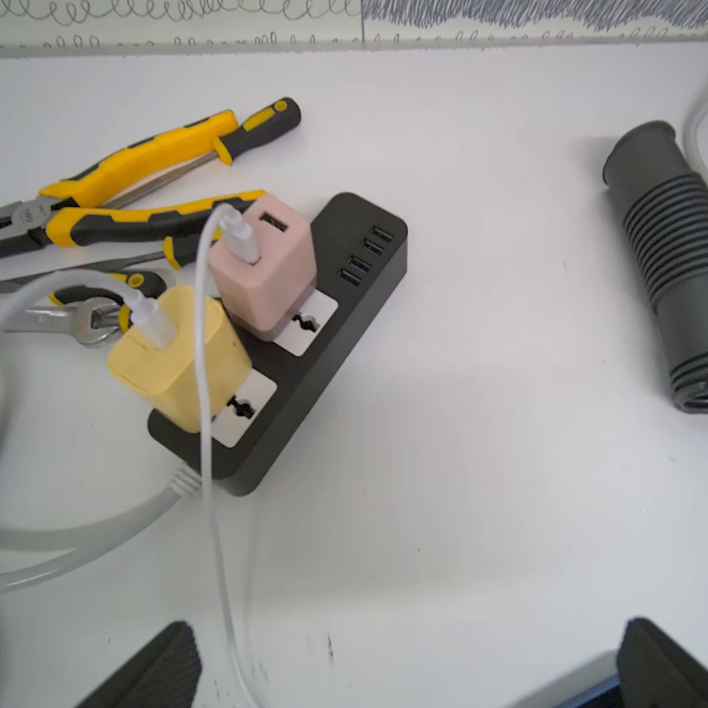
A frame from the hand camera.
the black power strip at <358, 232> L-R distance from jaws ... Left by 2.8 centimeters
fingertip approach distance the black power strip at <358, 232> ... 19.1 centimeters
